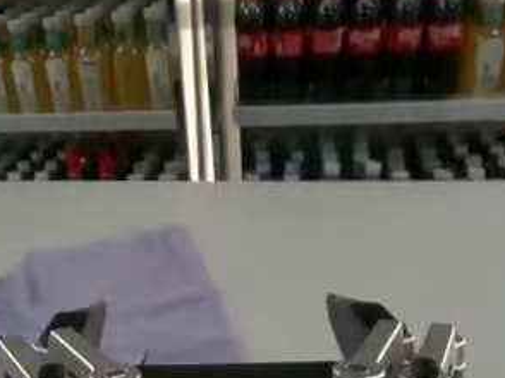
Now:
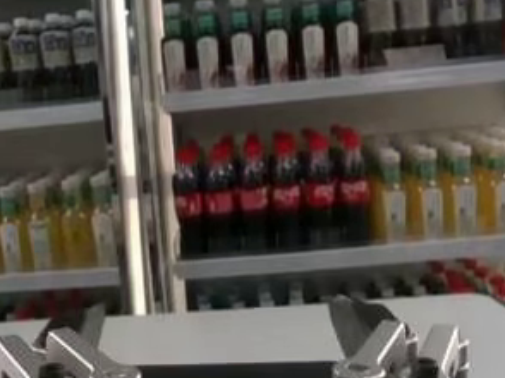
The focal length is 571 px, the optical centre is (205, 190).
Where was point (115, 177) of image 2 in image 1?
[172, 7]
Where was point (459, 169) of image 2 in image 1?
out of view
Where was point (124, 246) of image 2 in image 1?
[180, 83]
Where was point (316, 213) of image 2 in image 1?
[397, 60]
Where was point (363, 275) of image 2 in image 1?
[436, 129]
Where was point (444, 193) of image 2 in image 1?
out of view
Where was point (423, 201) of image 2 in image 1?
out of view
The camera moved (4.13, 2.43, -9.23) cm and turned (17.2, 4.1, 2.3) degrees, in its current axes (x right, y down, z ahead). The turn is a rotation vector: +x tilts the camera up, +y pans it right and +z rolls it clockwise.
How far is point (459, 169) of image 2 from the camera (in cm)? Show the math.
Same point in image 1: out of view, so can't triangulate
Estimated depth ~ 115.9 cm
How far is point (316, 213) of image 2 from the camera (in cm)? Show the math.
Same point in image 1: (397, 60)
Lens distortion: small
Without the rotation = (397, 60) rotated by (-17.2, -4.1, -2.3) degrees = (347, 228)
Shift in x = 347 - 316 = 31 px
Pixels from centre = 347 - 205 = 142 px
Depth = (focal length * move right - pixels from centre * move ahead) / shift = (571 * 4.13 - 142 * (-9.23)) / 31 = (2358.23 - (-1310.66)) / 31 = 3668.89 / 31 = 118.4 cm
